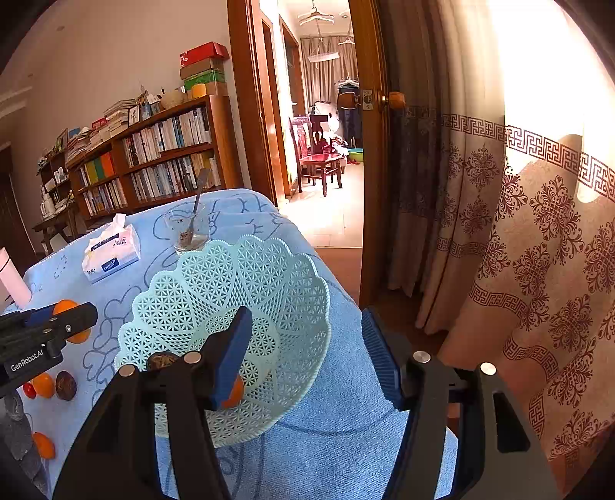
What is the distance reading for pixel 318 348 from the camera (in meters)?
0.158

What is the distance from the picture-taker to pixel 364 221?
2.242 feet

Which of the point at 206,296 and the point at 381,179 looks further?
the point at 381,179

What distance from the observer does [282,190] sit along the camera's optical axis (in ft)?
5.407

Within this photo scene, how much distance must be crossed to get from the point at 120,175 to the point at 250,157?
0.968 m

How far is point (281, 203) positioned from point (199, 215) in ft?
4.406

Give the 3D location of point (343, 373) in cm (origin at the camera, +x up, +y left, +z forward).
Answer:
(-9.7, -3.1, 16.9)

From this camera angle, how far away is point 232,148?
120.6cm

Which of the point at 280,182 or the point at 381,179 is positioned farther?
the point at 280,182

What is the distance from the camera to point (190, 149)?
1.105 meters

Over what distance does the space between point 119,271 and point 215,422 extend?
1.149 ft

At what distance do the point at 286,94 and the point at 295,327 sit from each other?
2.884 m

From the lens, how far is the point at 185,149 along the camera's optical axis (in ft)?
3.658

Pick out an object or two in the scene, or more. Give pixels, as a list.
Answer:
- dark wrinkled fruit (163, 362)

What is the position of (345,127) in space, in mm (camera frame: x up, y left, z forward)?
(2365, -778, 4013)

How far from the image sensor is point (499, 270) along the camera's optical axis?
42.2 cm

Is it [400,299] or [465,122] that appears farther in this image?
[400,299]

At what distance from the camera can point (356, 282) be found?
4.594ft
